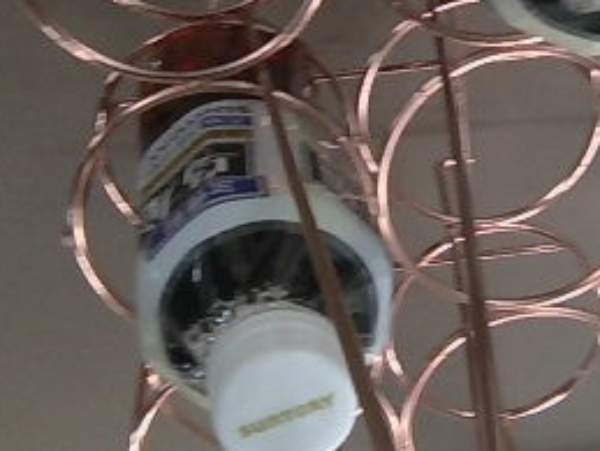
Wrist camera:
true distance the spot at pixel (594, 82) to the spot at pixel (130, 45) (m) = 0.20
the spot at pixel (594, 82) depth estimate (m) = 0.47
dist the spot at pixel (40, 204) to the spot at pixel (116, 19) (m) = 0.10
the spot at pixel (40, 285) z distance from camera (m) = 0.53
real distance the spot at pixel (494, 331) to the spot at pixel (107, 435) (m) = 0.21
the spot at pixel (494, 331) vs the spot at pixel (116, 19) closest = spot at pixel (116, 19)
the spot at pixel (107, 435) camera depth (m) = 0.58
